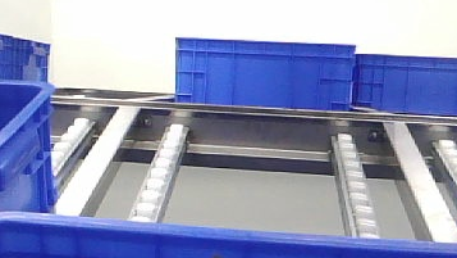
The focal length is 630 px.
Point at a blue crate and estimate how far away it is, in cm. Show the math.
Pixel: (304, 76)
Opposite edges: (177, 70), (352, 78)
Apparent size = sqrt((352 - 177)**2 + (78 - 70)**2) = 175 px
True size ~ 41.9 cm
Distance = focal length * true size / apparent size = 630 * 41.9 / 175 = 150.8 cm
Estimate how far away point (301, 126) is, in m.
1.152
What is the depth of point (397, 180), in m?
1.013
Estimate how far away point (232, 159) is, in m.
1.155
